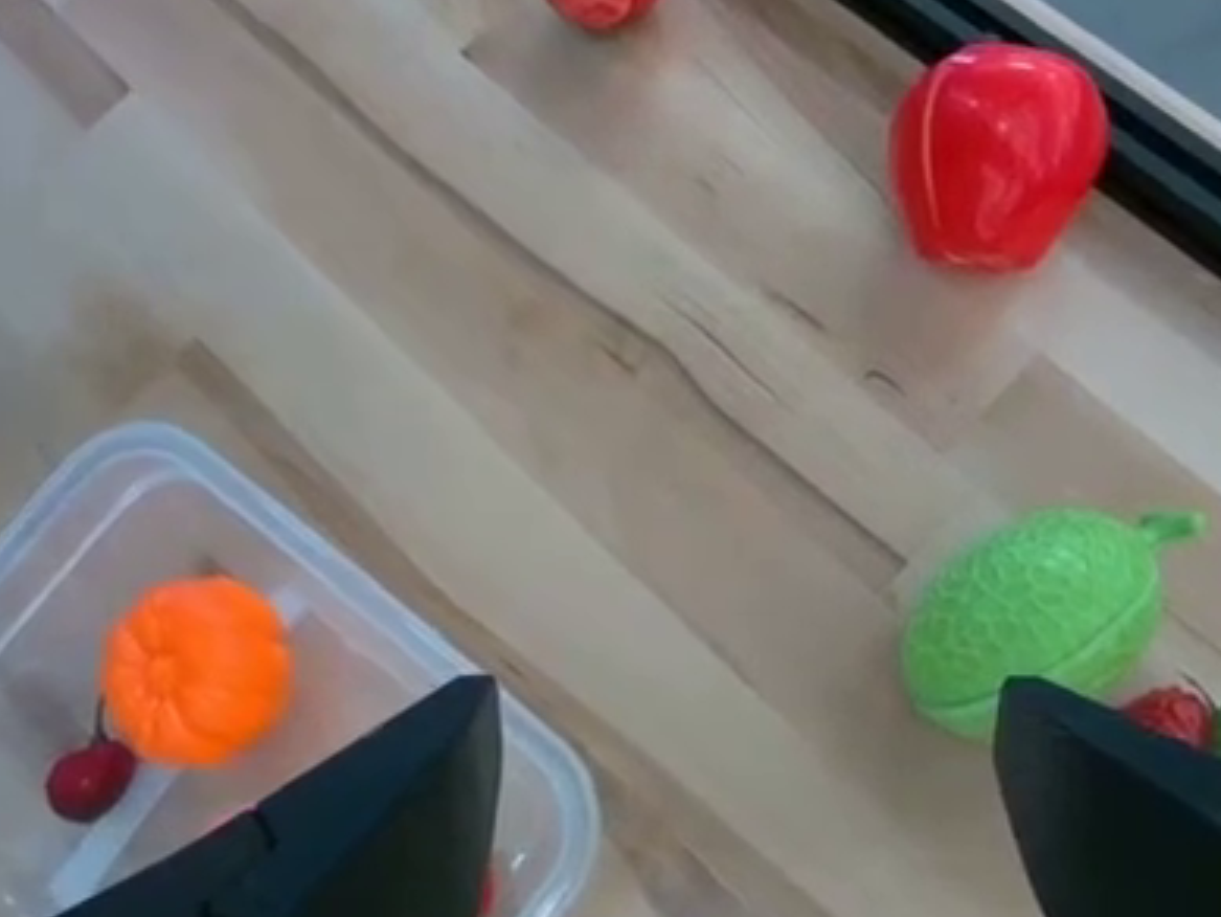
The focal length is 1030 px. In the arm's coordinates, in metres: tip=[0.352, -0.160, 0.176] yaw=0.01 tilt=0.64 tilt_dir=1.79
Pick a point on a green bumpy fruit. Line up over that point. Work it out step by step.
Green bumpy fruit: at (1031, 617)
Where the gripper would land: (817, 785)
Offset right in the picture ≈ 0.053 m
Offset up in the picture ≈ 0.038 m
Picture right, in the arm's axes = (cos(yaw), sin(yaw)) = (cos(0.01), sin(0.01)) = (1.000, 0.010)
Picture up, in the arm's axes = (-sin(yaw), cos(yaw)) = (-0.010, 1.000)
Move = offset right × picture right + offset up × picture up = 0.053 × (1.000, 0.010) + 0.038 × (-0.010, 1.000) = (0.053, 0.039) m
Goal = tip + move = (0.352, -0.160) + (0.053, 0.039) = (0.405, -0.121) m
Length of the move = √(0.053² + 0.039²) = 0.066 m
Lined up before moving (within 0.02 m)? 0.066 ≥ 0.02, so no
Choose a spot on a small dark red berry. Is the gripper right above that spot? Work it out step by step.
Small dark red berry: at (89, 780)
Where the gripper would land: (817, 785)
Offset right in the picture ≈ -0.206 m
Offset up in the picture ≈ 0.000 m
Picture right, in the arm's axes = (cos(yaw), sin(yaw)) = (cos(0.01), sin(0.01)) = (1.000, 0.010)
Picture up, in the arm's axes = (-sin(yaw), cos(yaw)) = (-0.010, 1.000)
Move = offset right × picture right + offset up × picture up = -0.206 × (1.000, 0.010) + 0.000 × (-0.010, 1.000) = (-0.206, -0.002) m
Goal = tip + move = (0.352, -0.160) + (-0.206, -0.002) = (0.146, -0.162) m
Length of the move = √((-0.206)² + (-0.002)²) = 0.206 m
Lined up (within 0.02 m)? 0.206 ≥ 0.02, so no
